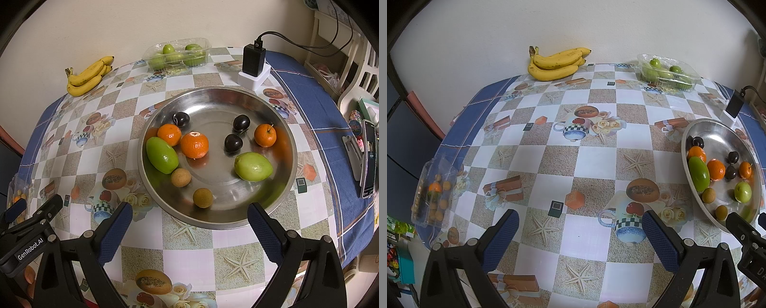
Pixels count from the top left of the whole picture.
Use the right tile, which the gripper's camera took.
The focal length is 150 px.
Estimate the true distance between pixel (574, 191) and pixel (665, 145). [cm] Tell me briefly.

About 19 centimeters.

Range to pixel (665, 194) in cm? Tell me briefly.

Approximately 19 centimeters.

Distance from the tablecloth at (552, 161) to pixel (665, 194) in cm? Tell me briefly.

Around 20 centimeters, point to point.

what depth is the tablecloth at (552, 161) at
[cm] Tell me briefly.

26 centimeters from the camera.

